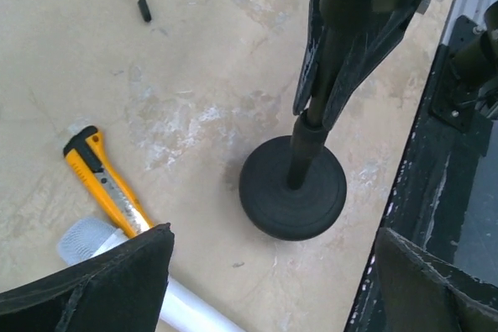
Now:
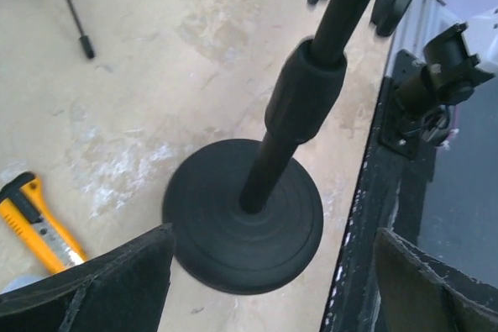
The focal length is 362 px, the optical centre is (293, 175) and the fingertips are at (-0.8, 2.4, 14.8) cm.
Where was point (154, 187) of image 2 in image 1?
[203, 146]
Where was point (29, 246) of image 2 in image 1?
[92, 193]
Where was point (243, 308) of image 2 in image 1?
[281, 266]
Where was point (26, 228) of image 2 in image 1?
[89, 176]
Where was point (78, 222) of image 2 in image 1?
[134, 174]
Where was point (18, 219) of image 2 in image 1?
[83, 168]
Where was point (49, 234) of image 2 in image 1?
[108, 183]
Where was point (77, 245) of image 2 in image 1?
[132, 194]
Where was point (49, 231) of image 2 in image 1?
[108, 181]
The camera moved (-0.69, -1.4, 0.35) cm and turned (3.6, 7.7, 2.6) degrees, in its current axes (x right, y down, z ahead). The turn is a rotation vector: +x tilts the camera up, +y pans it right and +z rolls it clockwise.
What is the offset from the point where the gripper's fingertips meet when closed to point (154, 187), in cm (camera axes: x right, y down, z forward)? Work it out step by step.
In image 1: (203, 146)
Lens distortion: small, but the parallax is too slight for a reliable depth
Depth by eye ≈ 37.2 cm
Right of the camera = (x - centre x) · depth / focal length = (154 - 293) · 37.2 / 362 = -14.3 cm
Down from the camera = (y - centre y) · depth / focal length = (187 - 175) · 37.2 / 362 = 1.2 cm
From the fingertips = (right, down, depth) - fingertips = (-14.3, 1.2, 37.2) - (-0.8, 2.4, 14.8) = (-13.5, -1.2, 22.4) cm
Would the fingertips close on that exact spot? no
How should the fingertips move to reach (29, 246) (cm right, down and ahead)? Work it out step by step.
In image 1: (92, 193)
Lens distortion: small, but the parallax is too slight for a reliable depth
Depth by eye ≈ 29.8 cm
Right of the camera ≈ -22.0 cm
Down from the camera ≈ 5.9 cm
From the fingertips = (right, down, depth) - fingertips = (-22.0, 5.9, 29.8) - (-0.8, 2.4, 14.8) = (-21.2, 3.5, 15.0) cm
Would the fingertips close on that exact spot? no
